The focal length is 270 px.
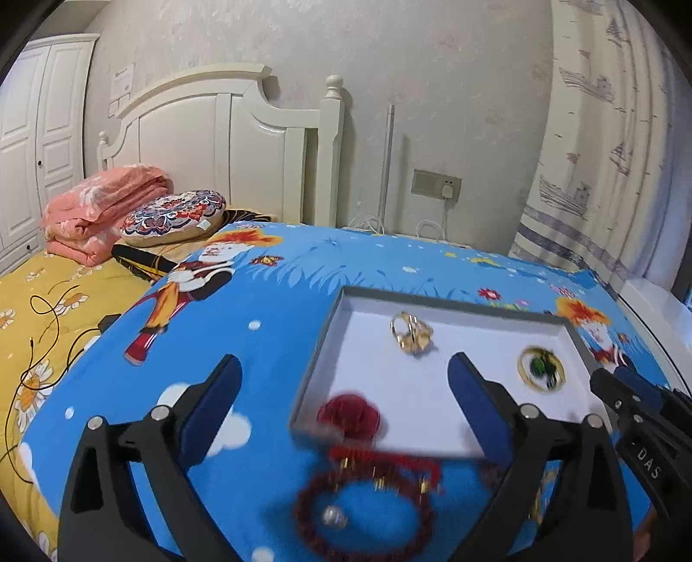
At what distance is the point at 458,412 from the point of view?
18.5cm

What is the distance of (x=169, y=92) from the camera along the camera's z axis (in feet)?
2.52

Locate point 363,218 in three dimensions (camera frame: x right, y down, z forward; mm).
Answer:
(71, -247, 980)

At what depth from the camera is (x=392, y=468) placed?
133 millimetres

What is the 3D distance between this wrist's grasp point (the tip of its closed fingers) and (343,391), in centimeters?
8.7

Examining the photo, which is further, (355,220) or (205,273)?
(355,220)

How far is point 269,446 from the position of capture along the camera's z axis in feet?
0.51

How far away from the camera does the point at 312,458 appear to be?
0.496 ft

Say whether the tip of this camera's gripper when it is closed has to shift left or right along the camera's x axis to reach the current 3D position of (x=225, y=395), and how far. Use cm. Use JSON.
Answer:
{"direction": "left", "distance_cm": 4.9}

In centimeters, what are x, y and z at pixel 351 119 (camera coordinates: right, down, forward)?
(2.3, -57.9, 80.8)

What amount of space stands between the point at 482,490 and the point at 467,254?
0.41m

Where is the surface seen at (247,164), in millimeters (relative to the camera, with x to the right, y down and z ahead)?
(-381, -467, 914)

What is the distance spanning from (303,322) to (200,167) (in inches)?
41.03

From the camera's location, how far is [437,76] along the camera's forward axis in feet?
2.18

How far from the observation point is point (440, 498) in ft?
0.41

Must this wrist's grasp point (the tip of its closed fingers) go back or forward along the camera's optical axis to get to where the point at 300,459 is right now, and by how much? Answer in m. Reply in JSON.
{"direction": "forward", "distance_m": 0.019}

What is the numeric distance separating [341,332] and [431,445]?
0.14 meters

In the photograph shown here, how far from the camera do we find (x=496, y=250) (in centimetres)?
92.5

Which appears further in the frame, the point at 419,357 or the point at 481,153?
the point at 481,153

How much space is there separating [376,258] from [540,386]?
29.8cm

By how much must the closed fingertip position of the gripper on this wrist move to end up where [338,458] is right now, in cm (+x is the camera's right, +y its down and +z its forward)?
(-0.4, 7.0, 0.5)

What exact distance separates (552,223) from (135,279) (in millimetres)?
1193

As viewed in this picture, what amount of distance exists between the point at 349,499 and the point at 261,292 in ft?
0.82

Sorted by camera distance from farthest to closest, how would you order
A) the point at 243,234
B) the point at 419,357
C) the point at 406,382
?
the point at 243,234, the point at 419,357, the point at 406,382

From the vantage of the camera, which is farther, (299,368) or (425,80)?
(425,80)

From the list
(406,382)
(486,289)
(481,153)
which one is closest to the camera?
(406,382)

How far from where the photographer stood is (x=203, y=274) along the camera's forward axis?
0.33 metres
